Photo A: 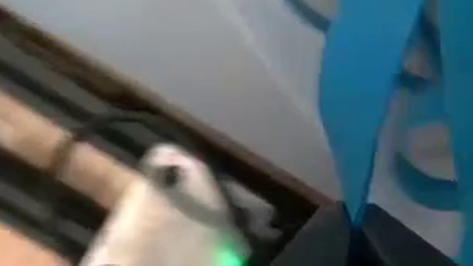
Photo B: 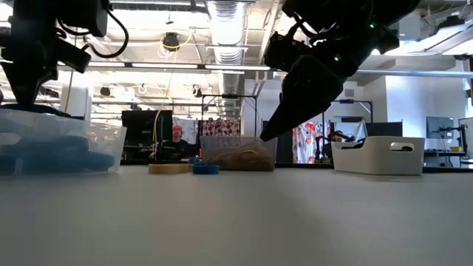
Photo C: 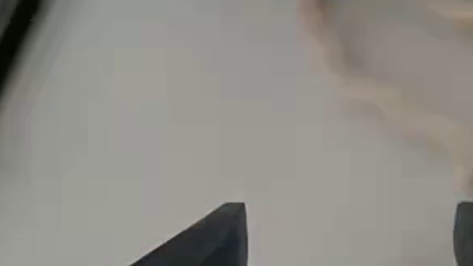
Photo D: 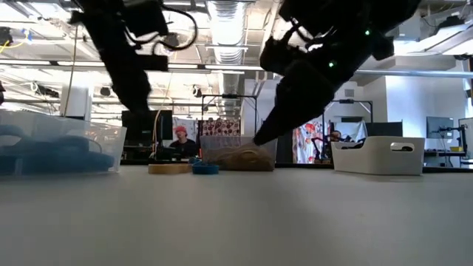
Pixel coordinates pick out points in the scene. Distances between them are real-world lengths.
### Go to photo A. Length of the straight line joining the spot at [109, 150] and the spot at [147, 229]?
approx. 3 centimetres

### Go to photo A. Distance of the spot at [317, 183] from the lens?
approx. 22 centimetres

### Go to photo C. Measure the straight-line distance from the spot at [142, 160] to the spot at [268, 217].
approx. 7 centimetres

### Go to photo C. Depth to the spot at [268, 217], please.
approx. 23 centimetres

